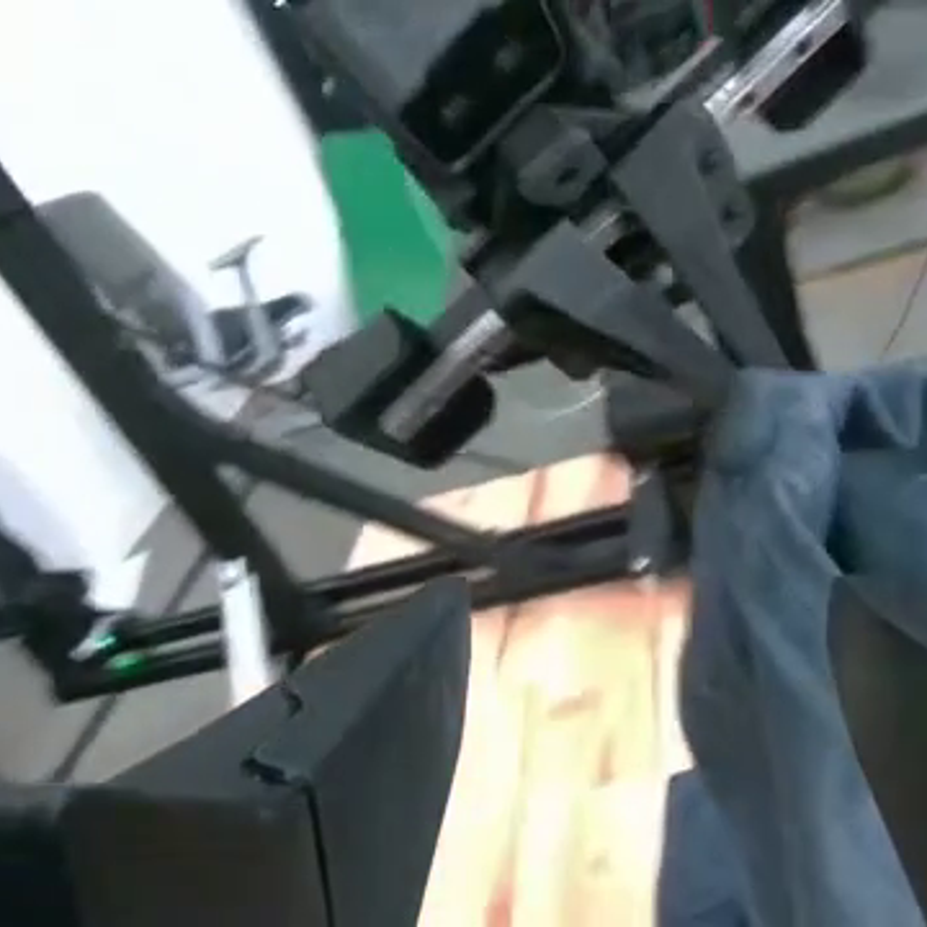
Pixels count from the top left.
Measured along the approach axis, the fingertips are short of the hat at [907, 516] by 6 centimetres.
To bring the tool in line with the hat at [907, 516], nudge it right.
